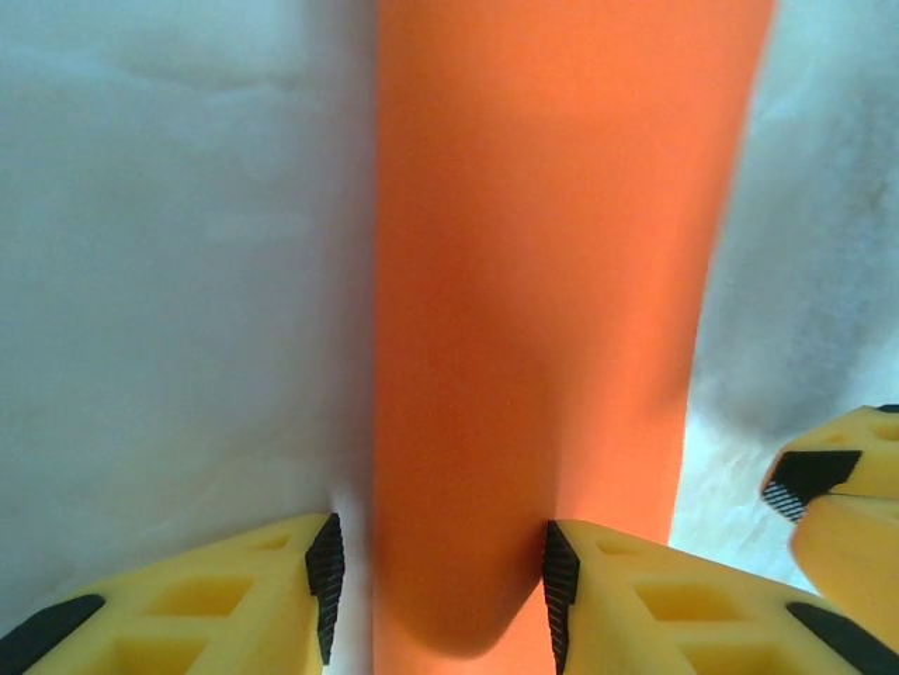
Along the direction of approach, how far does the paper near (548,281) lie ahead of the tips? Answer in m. 0.027 m.
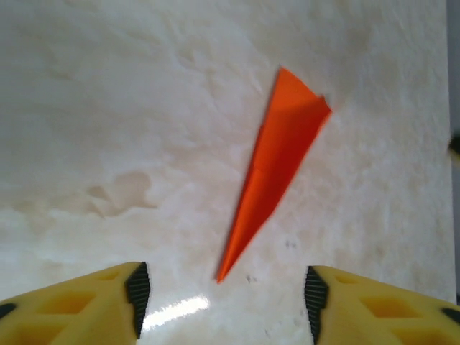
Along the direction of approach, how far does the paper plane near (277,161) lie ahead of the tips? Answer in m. 0.166 m.
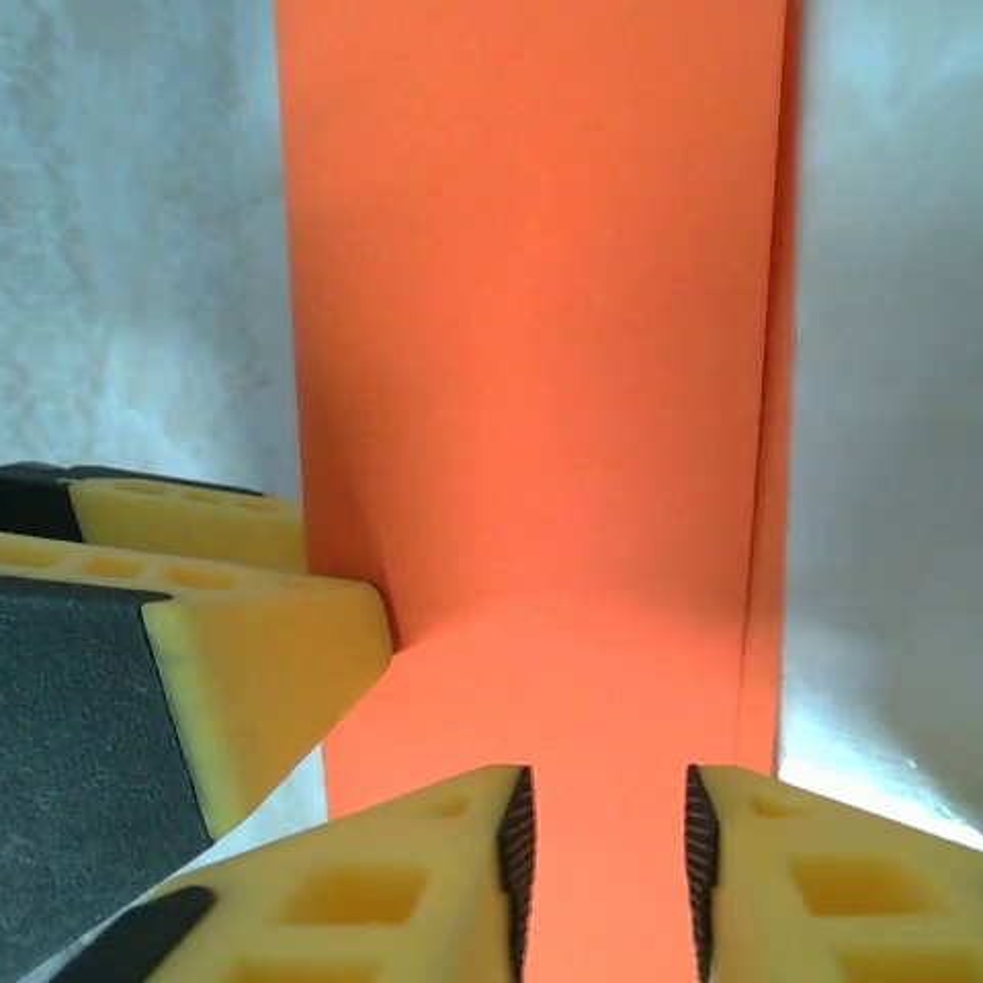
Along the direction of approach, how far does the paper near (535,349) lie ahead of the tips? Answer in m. 0.051 m.
